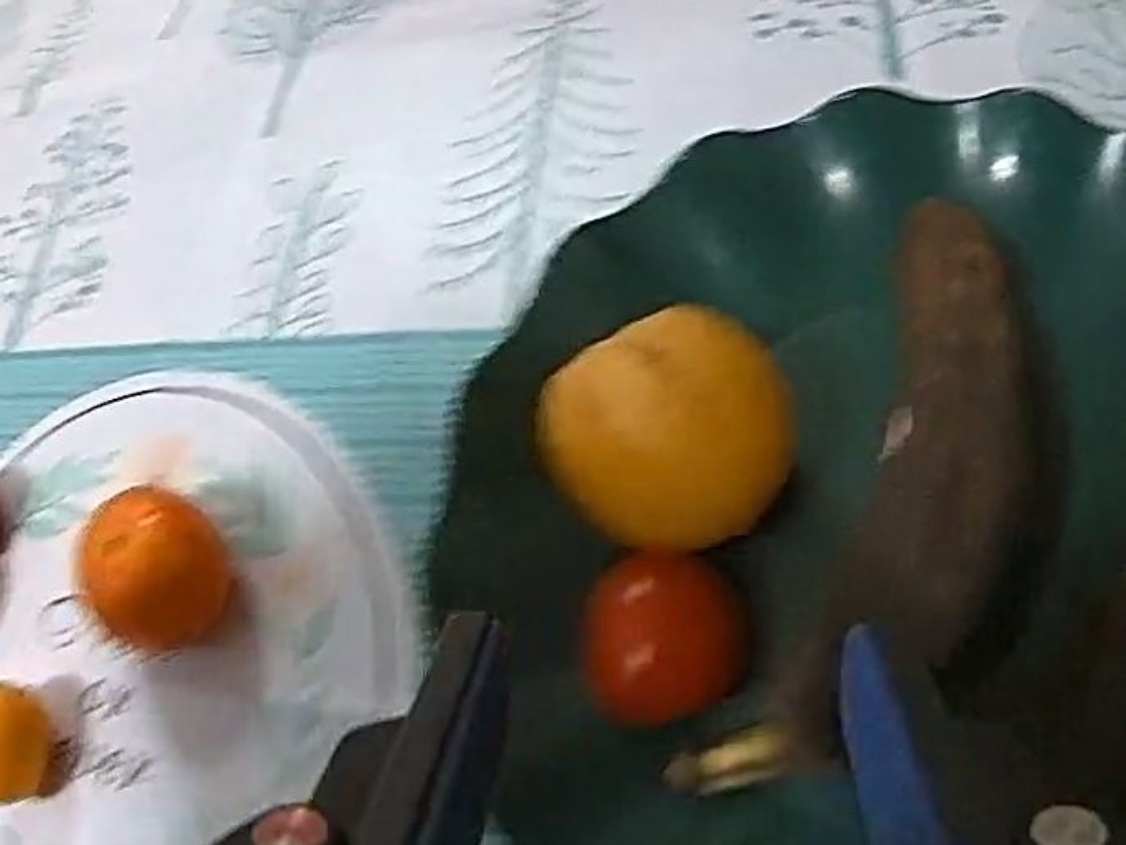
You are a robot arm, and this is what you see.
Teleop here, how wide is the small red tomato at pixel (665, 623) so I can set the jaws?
approx. 3.4 cm
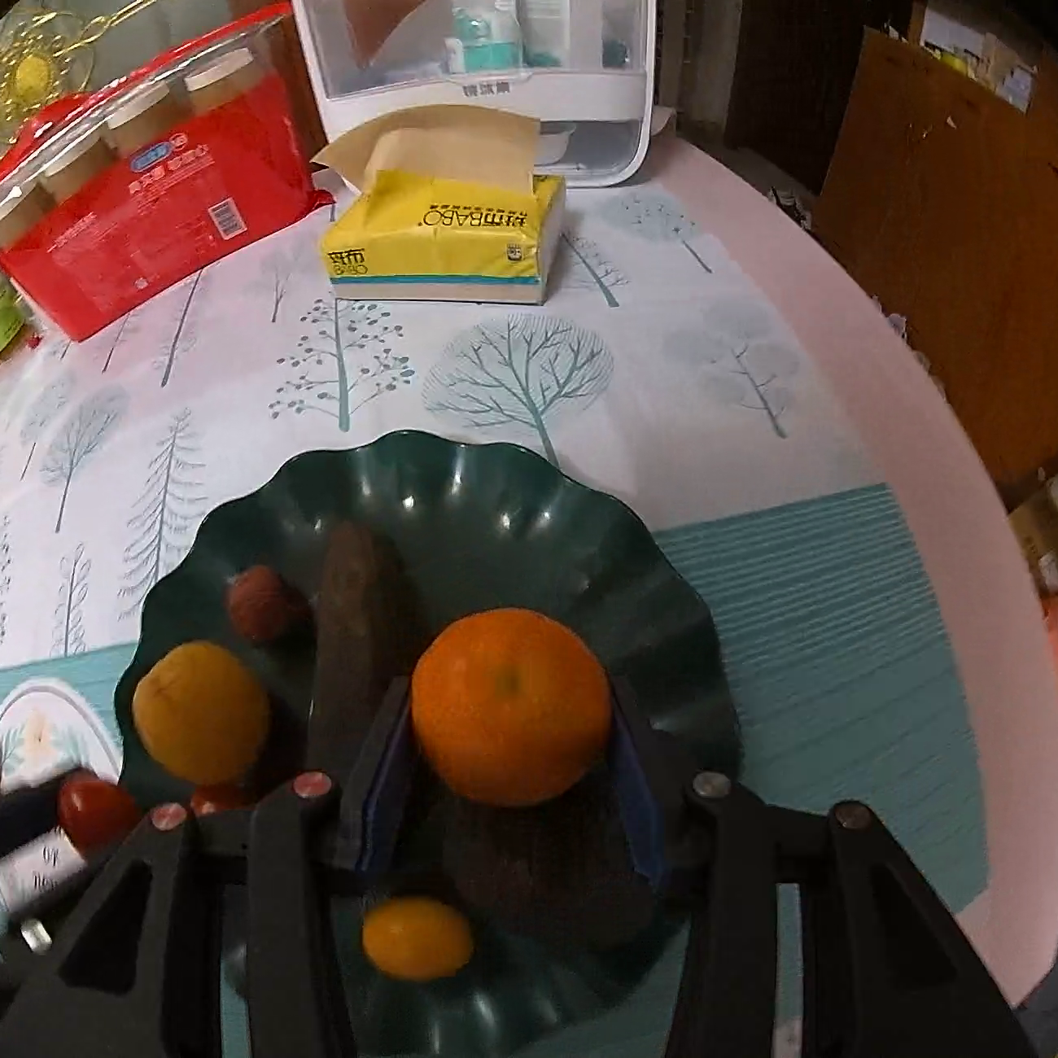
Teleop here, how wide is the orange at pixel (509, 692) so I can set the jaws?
approx. 4.2 cm
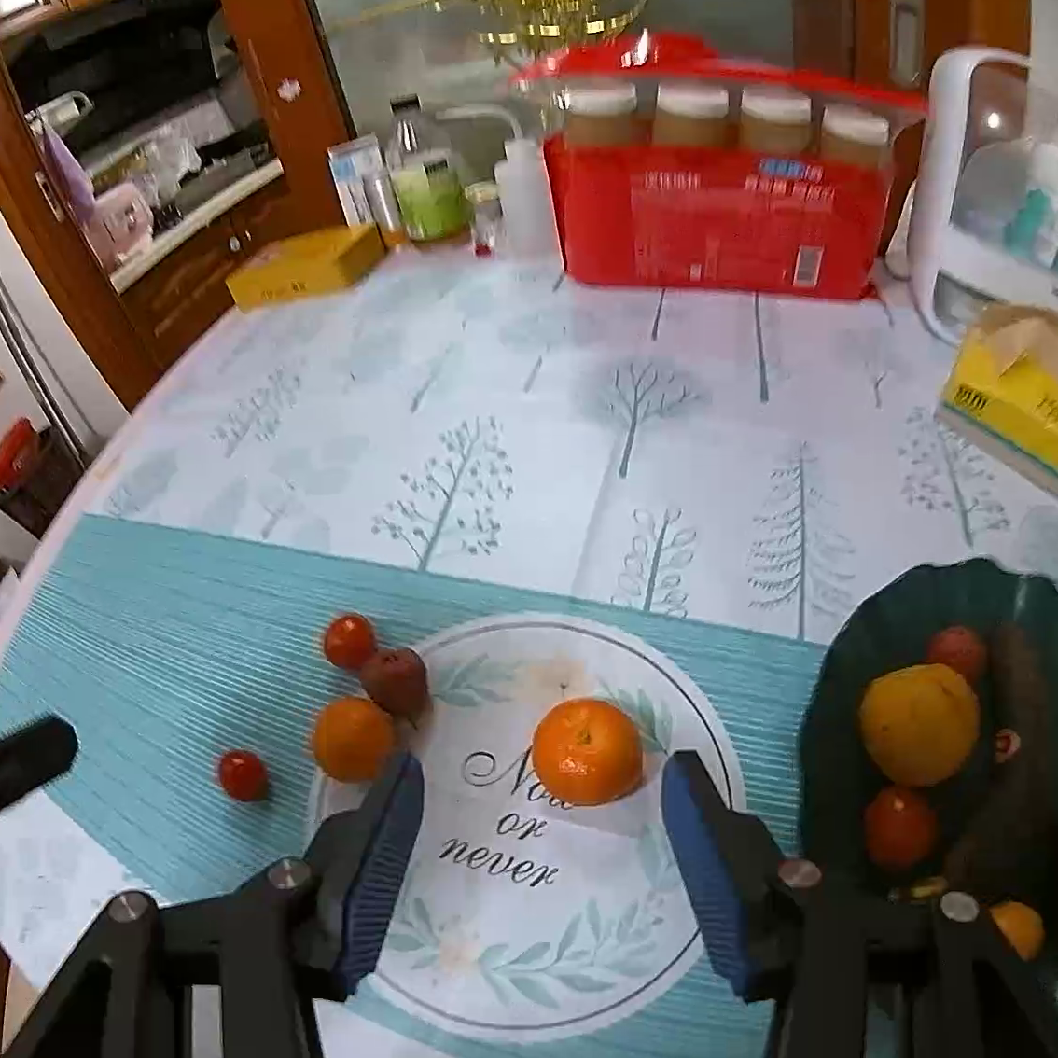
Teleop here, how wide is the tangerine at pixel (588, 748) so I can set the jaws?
approx. 4.4 cm
